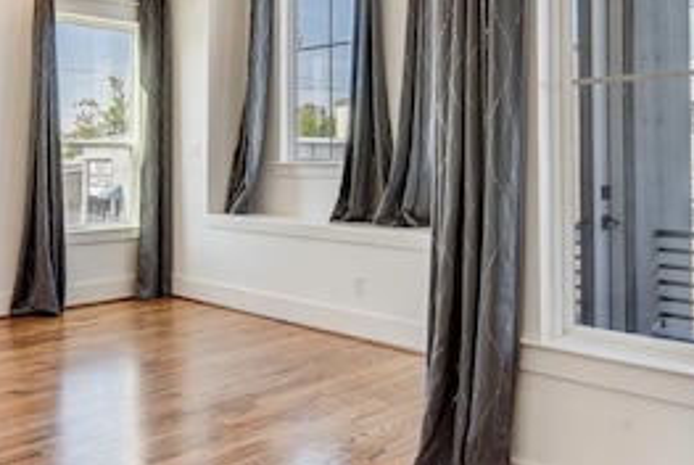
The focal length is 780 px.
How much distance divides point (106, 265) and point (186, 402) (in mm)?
2517

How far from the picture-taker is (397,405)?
366 cm

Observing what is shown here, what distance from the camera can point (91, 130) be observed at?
5691 millimetres

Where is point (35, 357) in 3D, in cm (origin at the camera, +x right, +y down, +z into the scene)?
(-174, 69, 426)

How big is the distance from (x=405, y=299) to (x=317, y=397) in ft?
3.63

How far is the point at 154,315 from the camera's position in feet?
17.8

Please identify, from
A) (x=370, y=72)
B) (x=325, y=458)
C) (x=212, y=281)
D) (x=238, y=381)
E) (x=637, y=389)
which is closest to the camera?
(x=637, y=389)

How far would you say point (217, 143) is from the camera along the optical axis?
5845 millimetres

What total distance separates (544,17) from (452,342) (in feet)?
3.50

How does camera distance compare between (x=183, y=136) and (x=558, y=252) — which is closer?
(x=558, y=252)

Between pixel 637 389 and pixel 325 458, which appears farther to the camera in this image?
pixel 325 458

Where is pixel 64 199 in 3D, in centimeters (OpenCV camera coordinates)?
(-206, -24, 549)

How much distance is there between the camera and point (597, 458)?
2.44 m

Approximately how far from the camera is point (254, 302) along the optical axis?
5.54 metres

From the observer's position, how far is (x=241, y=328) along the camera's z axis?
5101 millimetres

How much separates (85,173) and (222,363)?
2.20m

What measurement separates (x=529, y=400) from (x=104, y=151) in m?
4.20

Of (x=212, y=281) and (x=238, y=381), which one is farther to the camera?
(x=212, y=281)

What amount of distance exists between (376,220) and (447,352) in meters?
2.35

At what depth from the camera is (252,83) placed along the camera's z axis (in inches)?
221

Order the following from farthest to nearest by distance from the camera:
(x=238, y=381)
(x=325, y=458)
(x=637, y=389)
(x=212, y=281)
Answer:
1. (x=212, y=281)
2. (x=238, y=381)
3. (x=325, y=458)
4. (x=637, y=389)

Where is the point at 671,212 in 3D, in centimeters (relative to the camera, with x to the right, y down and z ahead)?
(99, -7, 254)

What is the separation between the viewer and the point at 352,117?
503 cm
